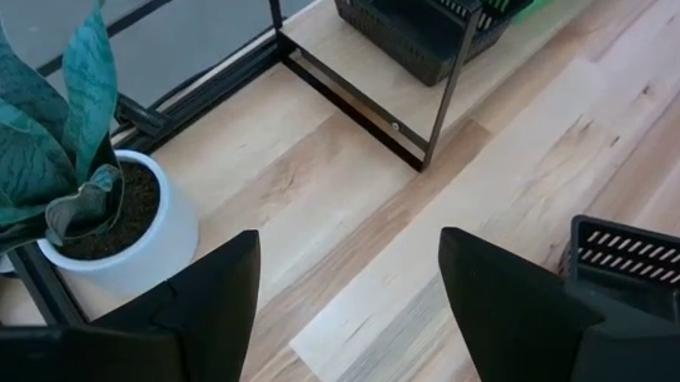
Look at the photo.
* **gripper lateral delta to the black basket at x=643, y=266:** Right 24.1 cm
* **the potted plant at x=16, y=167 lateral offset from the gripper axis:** Left 16.1 cm
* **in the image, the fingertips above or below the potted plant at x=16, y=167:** Below
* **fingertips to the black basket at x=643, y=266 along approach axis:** 16.8 cm
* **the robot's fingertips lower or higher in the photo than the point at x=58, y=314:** Higher
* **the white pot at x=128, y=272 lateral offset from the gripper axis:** Left 14.3 cm
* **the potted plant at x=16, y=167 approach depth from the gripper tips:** 9.8 cm
